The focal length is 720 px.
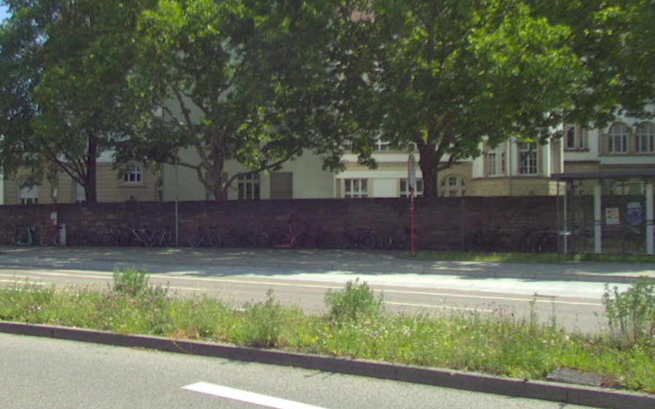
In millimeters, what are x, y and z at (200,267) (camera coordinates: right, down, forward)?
(-4522, 2178, 25394)

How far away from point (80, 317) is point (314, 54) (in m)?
19.3

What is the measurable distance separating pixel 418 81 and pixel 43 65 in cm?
1770

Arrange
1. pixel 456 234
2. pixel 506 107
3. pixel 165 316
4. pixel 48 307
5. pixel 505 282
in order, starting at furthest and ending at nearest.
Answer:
pixel 456 234 → pixel 506 107 → pixel 505 282 → pixel 48 307 → pixel 165 316

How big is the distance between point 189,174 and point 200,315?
37.0 meters

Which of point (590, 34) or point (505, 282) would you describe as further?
point (590, 34)

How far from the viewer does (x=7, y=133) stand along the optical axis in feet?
106

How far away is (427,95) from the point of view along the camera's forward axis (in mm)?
26713

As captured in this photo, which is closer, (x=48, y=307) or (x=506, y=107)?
(x=48, y=307)

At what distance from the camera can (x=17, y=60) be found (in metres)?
37.3

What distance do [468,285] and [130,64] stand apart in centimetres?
1630

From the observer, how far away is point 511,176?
191 ft

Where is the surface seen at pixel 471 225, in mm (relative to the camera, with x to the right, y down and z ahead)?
(5727, 813, 31123)

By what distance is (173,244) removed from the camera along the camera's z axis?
3455 cm

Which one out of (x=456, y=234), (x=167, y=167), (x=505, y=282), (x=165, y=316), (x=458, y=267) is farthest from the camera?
(x=167, y=167)

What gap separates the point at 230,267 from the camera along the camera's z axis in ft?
81.8

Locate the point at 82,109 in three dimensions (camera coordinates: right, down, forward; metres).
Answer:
(-10.31, -3.94, 29.34)

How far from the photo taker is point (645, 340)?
714cm

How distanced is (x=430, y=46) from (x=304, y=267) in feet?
44.1

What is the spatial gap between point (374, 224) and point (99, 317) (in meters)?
24.0

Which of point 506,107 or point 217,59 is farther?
point 217,59

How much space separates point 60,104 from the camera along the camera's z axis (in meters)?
30.3

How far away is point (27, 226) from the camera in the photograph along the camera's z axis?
1493 inches
